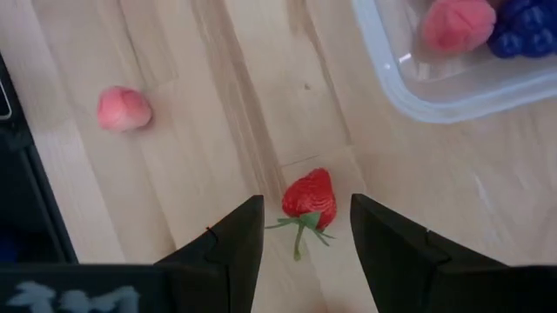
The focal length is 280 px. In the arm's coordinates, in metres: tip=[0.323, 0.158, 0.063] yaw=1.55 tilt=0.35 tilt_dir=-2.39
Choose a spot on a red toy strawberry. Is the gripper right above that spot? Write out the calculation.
Red toy strawberry: at (310, 199)
Where the gripper would land: (320, 180)
Error right in the picture ≈ -0.005 m
Error up in the picture ≈ -0.009 m
Picture right, in the arm's axes = (cos(yaw), sin(yaw)) = (cos(1.55), sin(1.55)) = (0.021, 1.000)
Picture up, in the arm's axes = (-sin(yaw), cos(yaw)) = (-1.000, 0.021)
Move = error right * picture right + error up * picture up = -0.005 * (0.021, 1.000) + (-0.009) * (-1.000, 0.021) = (0.009, -0.005) m
Goal = tip + move = (0.323, 0.158) + (0.009, -0.005) = (0.332, 0.153) m
Distance to move = sqrt(0.009^2 + (-0.005)^2) = 0.010 m
Lined up (within 0.02 m)? 0.010 < 0.02, so yes
